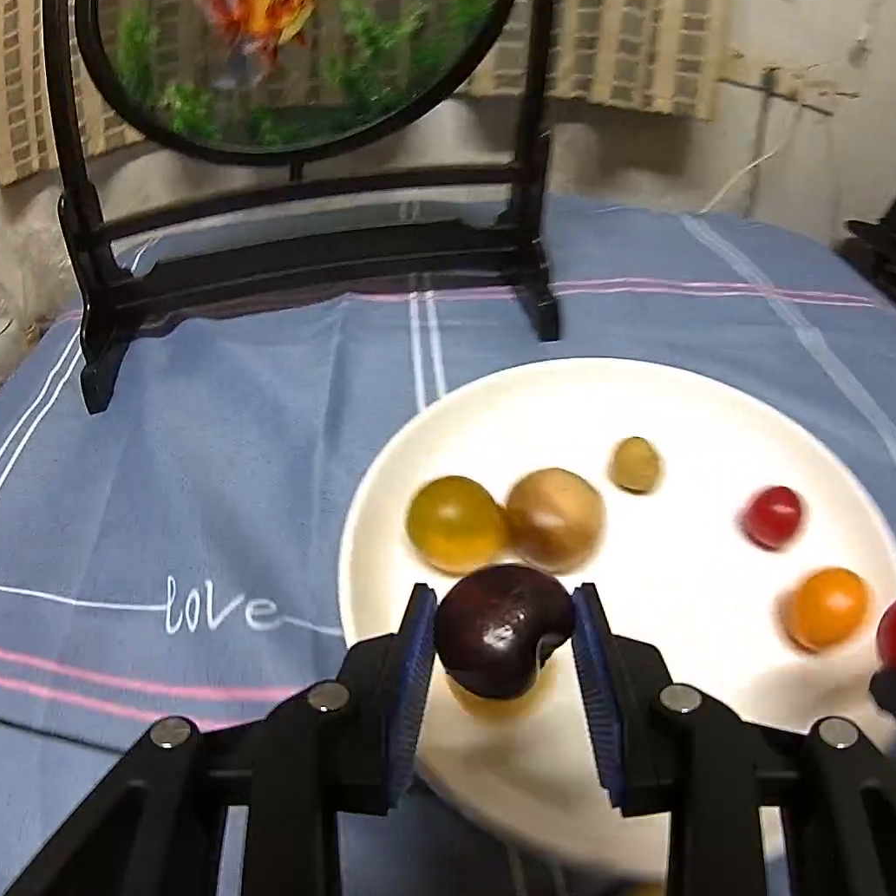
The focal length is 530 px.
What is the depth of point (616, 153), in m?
0.933
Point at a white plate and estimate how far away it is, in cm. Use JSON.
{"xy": [676, 574], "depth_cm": 23.2}
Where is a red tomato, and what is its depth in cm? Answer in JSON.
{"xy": [773, 515], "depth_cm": 22.9}
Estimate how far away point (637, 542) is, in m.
0.244
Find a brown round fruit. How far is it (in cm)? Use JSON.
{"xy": [556, 515], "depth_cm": 21.6}
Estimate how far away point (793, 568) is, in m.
0.234
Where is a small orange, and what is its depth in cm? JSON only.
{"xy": [827, 609], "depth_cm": 18.6}
